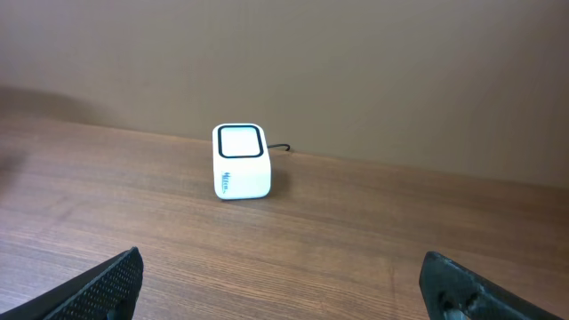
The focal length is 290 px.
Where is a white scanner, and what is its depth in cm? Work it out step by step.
Pixel: (242, 161)
Edges: (214, 162), (270, 160)
Size in pixels = sqrt((270 - 214)^2 + (162 - 160)^2) = 56 px
Actual size: about 8.7 cm
Distance from the camera = focal length * actual size / size in pixels = 290 * 8.7 / 56 = 45.1 cm
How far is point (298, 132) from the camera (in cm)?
62.7
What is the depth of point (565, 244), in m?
0.407
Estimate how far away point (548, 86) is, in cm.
49.7
